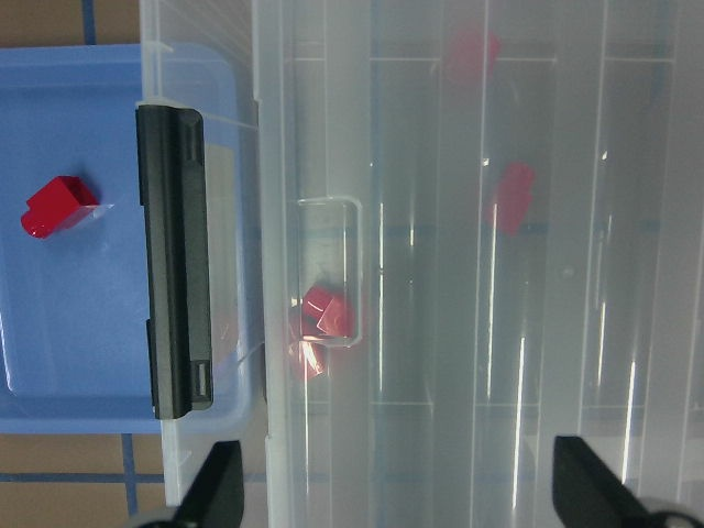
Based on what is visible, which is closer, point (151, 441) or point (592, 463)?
point (592, 463)

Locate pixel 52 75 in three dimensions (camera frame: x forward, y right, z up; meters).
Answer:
(0.422, -0.251, 0.159)

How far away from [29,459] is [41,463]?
0.012 meters

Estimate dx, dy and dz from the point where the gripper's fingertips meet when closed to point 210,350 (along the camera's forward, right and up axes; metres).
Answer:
(0.139, -0.097, 0.008)

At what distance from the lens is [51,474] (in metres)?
0.492

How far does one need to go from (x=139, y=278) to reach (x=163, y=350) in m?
0.194

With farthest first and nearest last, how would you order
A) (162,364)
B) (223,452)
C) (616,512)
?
(162,364), (223,452), (616,512)

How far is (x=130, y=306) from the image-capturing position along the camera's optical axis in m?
0.461

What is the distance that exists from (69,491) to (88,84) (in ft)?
1.253

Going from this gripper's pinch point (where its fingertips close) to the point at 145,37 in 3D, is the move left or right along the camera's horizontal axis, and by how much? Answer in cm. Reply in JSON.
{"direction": "left", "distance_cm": 12.3}

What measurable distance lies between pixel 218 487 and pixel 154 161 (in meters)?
0.200

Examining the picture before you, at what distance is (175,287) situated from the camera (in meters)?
0.285

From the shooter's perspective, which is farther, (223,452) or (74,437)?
(74,437)

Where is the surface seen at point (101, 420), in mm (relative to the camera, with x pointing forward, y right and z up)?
(456, -227, -139)

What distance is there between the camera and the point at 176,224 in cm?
28.1

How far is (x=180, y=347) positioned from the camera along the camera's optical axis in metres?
0.291

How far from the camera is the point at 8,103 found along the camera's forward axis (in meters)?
0.439

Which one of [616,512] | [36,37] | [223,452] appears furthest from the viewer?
[36,37]

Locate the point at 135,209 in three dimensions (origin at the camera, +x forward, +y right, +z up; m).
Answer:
(0.449, -0.193, 0.050)

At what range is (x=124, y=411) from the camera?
1.514ft

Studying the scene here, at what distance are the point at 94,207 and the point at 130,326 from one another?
0.110 m

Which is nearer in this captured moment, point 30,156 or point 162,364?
point 162,364

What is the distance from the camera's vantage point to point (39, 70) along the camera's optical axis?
0.417 meters

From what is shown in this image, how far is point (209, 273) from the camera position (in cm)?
29.9

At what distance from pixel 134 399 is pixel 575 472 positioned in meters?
0.435

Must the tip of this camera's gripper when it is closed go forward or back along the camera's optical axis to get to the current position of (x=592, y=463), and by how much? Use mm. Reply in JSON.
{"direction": "back", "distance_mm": 33}

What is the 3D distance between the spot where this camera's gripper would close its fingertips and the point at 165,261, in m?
0.178
